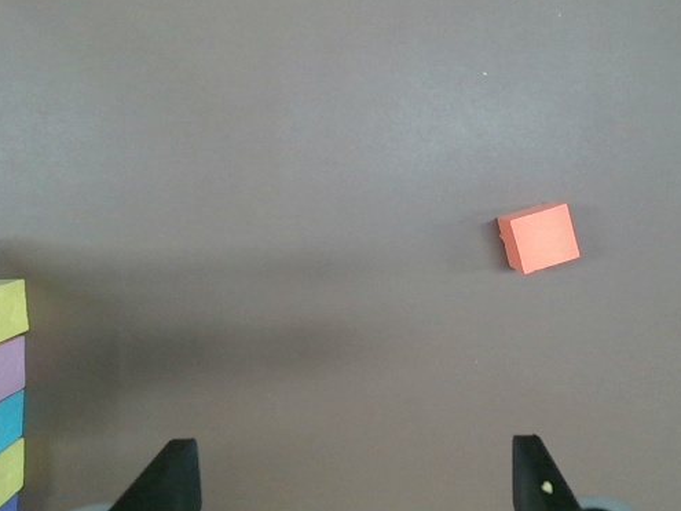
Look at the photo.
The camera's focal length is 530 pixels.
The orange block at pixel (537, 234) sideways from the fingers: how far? 163 mm right
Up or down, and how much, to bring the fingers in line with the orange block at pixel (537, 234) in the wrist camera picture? 31 mm up
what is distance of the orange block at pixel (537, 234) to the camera 547 mm
